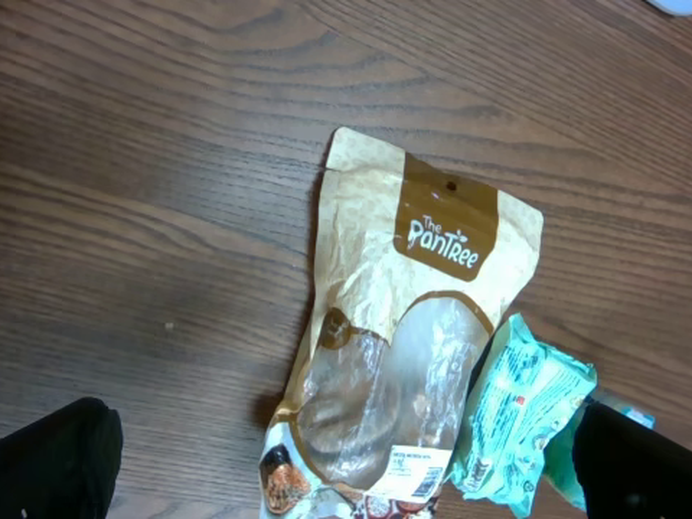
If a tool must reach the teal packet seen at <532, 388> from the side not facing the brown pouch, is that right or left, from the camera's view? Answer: right
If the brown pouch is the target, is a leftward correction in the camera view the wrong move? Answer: yes
